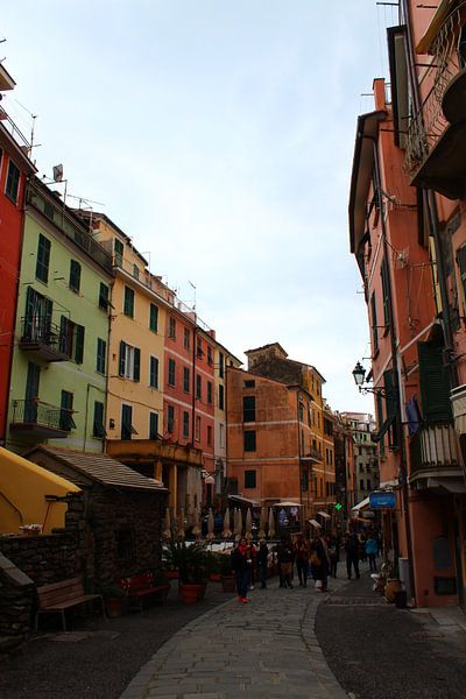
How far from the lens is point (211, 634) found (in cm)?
1069

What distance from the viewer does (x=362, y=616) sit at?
515 inches

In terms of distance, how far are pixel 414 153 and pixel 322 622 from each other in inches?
371

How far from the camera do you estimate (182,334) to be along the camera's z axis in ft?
124

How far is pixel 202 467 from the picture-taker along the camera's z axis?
112 ft

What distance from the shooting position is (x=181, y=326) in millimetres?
37656

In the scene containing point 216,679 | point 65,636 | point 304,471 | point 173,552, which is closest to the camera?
point 216,679

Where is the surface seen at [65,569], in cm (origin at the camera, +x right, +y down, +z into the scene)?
(-355, 466, 1284)

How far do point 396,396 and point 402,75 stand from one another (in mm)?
7926

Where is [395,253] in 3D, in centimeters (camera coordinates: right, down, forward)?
(430, -254, 1602)

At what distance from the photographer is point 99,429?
86.5 feet

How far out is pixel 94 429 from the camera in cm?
2606

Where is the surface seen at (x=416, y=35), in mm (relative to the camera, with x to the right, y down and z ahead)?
(3779, -6466, 12469)

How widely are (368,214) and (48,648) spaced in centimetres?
1643

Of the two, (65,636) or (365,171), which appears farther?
(365,171)

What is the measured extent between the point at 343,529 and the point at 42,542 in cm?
5534

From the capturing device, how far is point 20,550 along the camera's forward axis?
1141 centimetres

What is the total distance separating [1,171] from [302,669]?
17941mm

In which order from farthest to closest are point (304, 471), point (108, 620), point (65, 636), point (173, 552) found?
point (304, 471), point (173, 552), point (108, 620), point (65, 636)

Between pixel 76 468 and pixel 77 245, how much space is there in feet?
41.2

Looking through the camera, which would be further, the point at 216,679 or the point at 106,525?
the point at 106,525

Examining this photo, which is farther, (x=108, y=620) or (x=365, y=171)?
(x=365, y=171)

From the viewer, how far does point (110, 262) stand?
1130 inches
